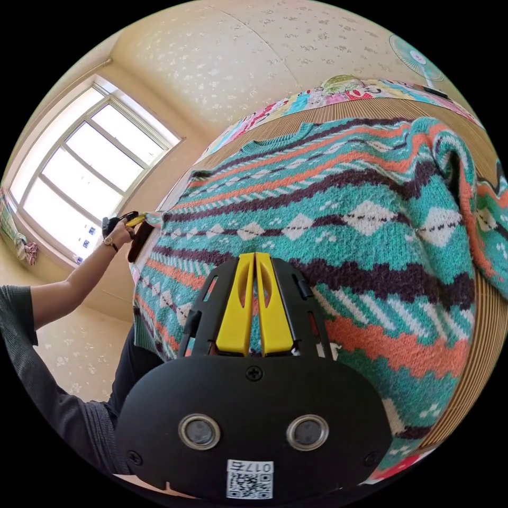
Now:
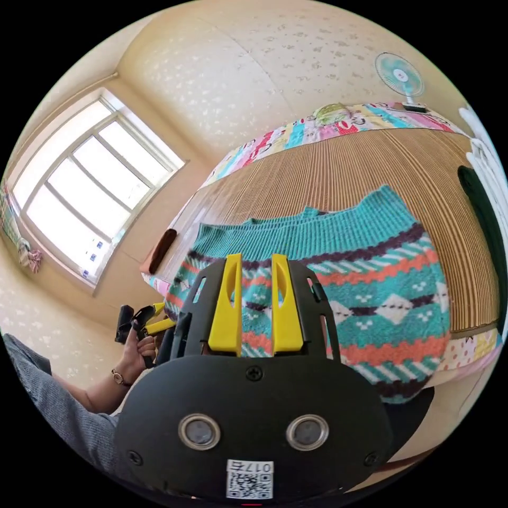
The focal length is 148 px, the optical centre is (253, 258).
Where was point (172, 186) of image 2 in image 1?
[166, 164]
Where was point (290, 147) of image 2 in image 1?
[289, 113]
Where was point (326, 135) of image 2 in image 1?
[333, 101]
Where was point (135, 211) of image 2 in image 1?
[127, 194]
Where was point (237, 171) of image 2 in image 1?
[228, 144]
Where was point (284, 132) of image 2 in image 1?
[287, 102]
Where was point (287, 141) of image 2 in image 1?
[287, 109]
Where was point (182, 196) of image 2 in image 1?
[176, 175]
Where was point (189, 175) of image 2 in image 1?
[184, 152]
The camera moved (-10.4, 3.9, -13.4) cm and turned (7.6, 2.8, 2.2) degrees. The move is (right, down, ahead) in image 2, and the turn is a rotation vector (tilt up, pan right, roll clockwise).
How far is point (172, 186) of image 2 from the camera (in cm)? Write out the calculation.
In image 1: (166, 164)
Lens distortion: too large to triangulate
Estimated depth ≈ 151.4 cm
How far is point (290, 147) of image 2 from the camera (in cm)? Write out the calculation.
In image 1: (289, 113)
Lens distortion: too large to triangulate
Estimated depth ≈ 74.0 cm
